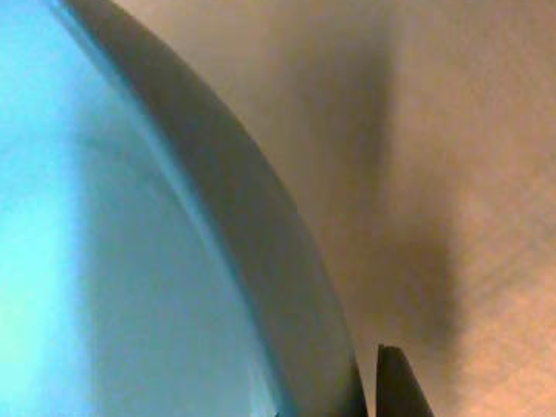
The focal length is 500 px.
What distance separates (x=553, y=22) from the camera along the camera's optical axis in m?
0.175

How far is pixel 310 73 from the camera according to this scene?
0.254 meters

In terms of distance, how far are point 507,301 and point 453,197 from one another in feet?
0.149

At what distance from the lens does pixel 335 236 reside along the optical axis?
0.235 meters

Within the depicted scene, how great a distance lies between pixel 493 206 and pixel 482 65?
5.8cm

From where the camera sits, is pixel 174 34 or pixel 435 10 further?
pixel 174 34

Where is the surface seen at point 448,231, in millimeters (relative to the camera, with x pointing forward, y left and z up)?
(197, -69, -9)

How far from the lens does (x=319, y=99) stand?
0.816 feet

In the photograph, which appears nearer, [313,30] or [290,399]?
[290,399]

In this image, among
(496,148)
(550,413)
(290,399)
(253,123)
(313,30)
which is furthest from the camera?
(253,123)

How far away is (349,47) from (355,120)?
0.037 m

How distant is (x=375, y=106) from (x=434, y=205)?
5.5cm

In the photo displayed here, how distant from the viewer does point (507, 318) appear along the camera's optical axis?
17.9 cm

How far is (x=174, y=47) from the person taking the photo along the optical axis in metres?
0.335

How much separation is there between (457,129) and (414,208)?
37 mm

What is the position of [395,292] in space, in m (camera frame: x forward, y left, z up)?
(0.211, -0.051, -0.036)

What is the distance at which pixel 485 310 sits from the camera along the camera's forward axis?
0.605 ft

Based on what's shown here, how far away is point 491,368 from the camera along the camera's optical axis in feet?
0.593

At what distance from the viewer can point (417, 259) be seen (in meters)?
0.205

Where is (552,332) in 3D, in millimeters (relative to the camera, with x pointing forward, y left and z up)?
(168, -97, -44)

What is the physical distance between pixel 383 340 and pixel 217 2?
0.729ft

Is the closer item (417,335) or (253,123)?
(417,335)

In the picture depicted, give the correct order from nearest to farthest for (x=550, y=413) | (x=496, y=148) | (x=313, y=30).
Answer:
(x=550, y=413) → (x=496, y=148) → (x=313, y=30)
